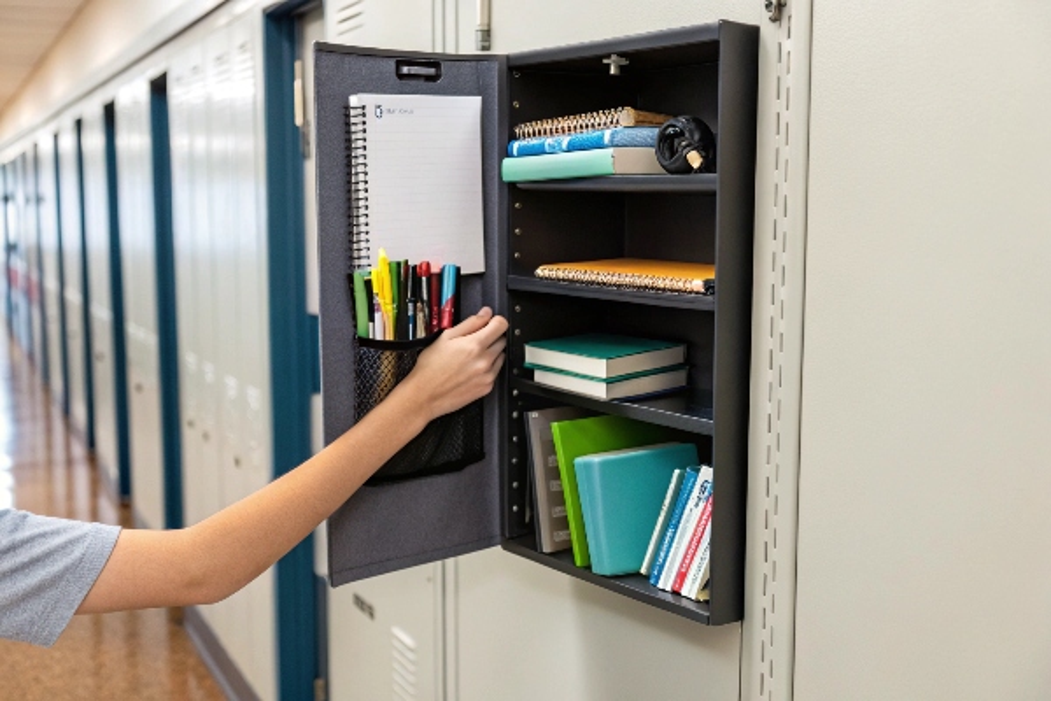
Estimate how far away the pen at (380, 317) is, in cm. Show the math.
Edges: (377, 295), (378, 339)
Real size across the view ≈ 6.4 cm
Apparent size = √((378 − 377)² + (339 − 295)²) = 44 px
Focal length ≈ 1090 px
Distance from the camera = focal length × real size / apparent size = 1090 × 6.4 / 44 = 158.5 cm
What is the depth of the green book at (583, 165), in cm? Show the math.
Edges: (501, 169), (657, 159)
Real size across the view ≈ 21.4 cm
Apparent size = √((657 − 501)² + (169 − 159)²) = 156 px
Distance from the camera = focal length × real size / apparent size = 1090 × 21.4 / 156 = 149.5 cm
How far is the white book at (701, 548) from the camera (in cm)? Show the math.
Edges: (712, 494), (681, 595)
Real size across the view ≈ 14.4 cm
Apparent size = √((712 − 681)² + (595 − 494)²) = 106 px
Distance from the camera = focal length × real size / apparent size = 1090 × 14.4 / 106 = 148.1 cm
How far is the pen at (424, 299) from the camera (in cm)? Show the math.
Edges: (423, 260), (423, 336)
Real size across the view ≈ 11.2 cm
Apparent size = 336 − 260 = 76 px
Distance from the camera = focal length × real size / apparent size = 1090 × 11.2 / 76 = 160.6 cm
